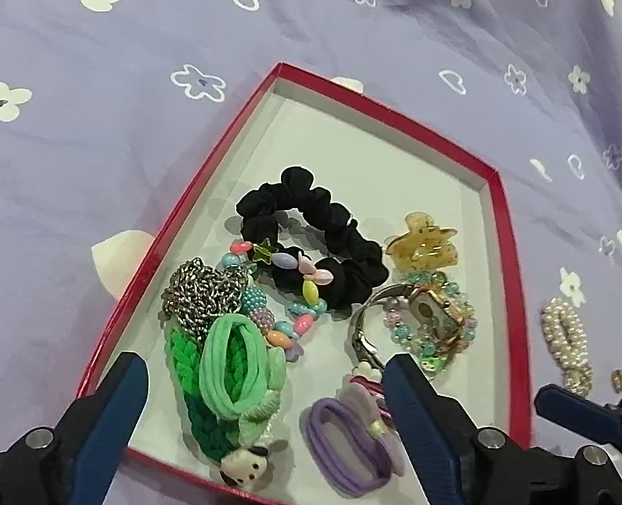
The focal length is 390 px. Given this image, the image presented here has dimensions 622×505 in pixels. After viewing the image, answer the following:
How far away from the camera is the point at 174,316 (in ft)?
0.545

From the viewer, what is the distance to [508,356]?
8.80 inches

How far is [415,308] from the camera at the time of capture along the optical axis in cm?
22.2

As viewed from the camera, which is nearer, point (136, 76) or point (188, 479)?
point (188, 479)

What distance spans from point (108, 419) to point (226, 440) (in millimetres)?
75

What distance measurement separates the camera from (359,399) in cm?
16.3

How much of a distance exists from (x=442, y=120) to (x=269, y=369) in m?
0.313

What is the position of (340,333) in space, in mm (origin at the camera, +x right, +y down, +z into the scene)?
(16, 42, 202)

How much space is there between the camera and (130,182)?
19.6 centimetres

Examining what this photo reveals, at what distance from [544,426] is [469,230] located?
0.531ft

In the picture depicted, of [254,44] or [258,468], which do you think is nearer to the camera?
[258,468]

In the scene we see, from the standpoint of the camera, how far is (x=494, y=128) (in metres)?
0.395

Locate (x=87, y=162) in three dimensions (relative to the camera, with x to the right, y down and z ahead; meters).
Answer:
(-0.123, -0.051, 0.190)

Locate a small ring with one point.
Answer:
[620,378]

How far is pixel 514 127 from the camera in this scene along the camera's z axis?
417 millimetres

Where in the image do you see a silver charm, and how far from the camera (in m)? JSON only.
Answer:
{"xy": [568, 343], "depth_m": 0.281}

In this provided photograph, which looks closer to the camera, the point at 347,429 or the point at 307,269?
the point at 347,429

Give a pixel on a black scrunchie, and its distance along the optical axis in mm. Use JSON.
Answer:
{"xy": [317, 220], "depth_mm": 219}

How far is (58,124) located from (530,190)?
16.78 inches

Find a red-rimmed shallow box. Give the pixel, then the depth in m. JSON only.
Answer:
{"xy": [499, 226], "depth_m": 0.292}

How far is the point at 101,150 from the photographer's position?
0.198 meters
